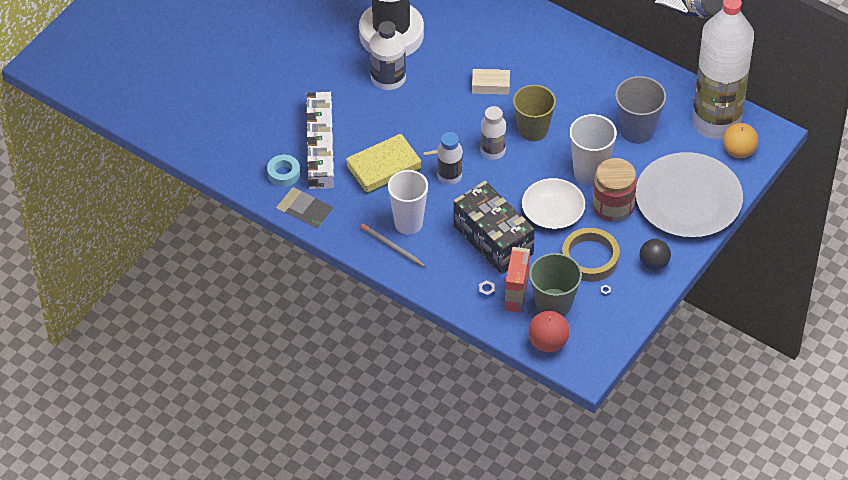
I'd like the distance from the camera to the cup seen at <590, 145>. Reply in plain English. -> The cup seen at <590, 145> sits about 4.43m away.
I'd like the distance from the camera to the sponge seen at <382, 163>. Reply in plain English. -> The sponge seen at <382, 163> sits about 4.43m away.
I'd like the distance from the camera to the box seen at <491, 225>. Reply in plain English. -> The box seen at <491, 225> sits about 4.29m away.
